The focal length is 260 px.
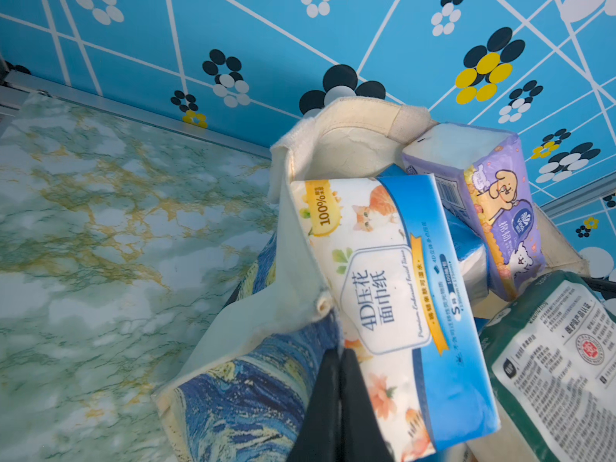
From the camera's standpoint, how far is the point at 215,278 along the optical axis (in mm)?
362

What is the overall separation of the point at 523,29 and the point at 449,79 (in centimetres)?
10.6

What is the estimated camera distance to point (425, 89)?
40.4 centimetres

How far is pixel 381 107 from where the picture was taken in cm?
21.2

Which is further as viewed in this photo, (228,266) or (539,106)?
(539,106)

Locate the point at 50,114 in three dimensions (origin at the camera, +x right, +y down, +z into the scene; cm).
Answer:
(-32.1, -13.8, 35.4)

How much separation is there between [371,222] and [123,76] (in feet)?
1.481

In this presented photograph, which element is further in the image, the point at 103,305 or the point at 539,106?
the point at 539,106

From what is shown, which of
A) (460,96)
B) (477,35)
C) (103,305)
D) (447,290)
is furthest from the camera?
(460,96)

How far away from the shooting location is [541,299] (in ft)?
0.582

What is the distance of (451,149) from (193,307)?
0.327m

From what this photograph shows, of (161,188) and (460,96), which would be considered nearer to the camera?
(161,188)

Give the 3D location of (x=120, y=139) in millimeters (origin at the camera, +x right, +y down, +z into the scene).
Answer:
(-253, -118, 377)

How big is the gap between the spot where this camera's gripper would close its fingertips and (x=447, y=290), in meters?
0.068

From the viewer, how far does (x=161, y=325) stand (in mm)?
320

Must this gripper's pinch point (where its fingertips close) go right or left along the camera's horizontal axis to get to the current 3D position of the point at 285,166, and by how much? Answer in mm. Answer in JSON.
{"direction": "left", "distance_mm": 21}

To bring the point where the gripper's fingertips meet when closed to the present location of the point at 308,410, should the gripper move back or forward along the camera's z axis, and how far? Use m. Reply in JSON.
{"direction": "back", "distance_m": 0.028}

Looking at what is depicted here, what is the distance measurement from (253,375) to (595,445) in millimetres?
203

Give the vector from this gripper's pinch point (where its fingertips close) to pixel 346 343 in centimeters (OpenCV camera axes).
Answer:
(0.7, -0.1, 1.4)

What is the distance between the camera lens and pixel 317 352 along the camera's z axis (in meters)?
0.106

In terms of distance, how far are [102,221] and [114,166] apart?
7.3cm

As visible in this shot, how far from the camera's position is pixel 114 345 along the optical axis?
29.8cm

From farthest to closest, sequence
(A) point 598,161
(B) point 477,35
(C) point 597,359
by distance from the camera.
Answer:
1. (A) point 598,161
2. (B) point 477,35
3. (C) point 597,359

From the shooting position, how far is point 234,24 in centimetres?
33.0

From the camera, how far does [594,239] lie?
63.2 cm

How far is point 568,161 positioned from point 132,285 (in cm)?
89.0

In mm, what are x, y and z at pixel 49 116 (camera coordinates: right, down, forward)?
(-320, -135, 352)
